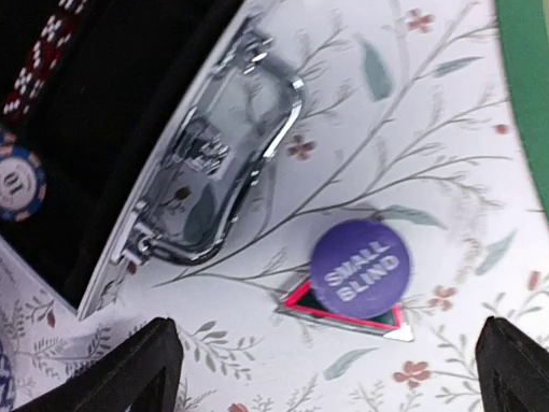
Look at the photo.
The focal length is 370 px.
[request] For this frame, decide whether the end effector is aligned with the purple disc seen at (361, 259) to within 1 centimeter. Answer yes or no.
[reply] no
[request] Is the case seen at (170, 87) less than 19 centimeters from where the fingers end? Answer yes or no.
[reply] yes
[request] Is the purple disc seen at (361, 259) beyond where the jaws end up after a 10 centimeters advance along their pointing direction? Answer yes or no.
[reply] no
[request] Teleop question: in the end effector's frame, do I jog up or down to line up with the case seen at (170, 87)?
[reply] up
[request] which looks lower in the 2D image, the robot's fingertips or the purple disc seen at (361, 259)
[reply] the robot's fingertips
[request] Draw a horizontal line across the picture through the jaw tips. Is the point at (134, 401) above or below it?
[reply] below
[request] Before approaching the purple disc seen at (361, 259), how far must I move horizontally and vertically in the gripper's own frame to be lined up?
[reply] 1.4 centimeters to the right; 2.0 centimeters down
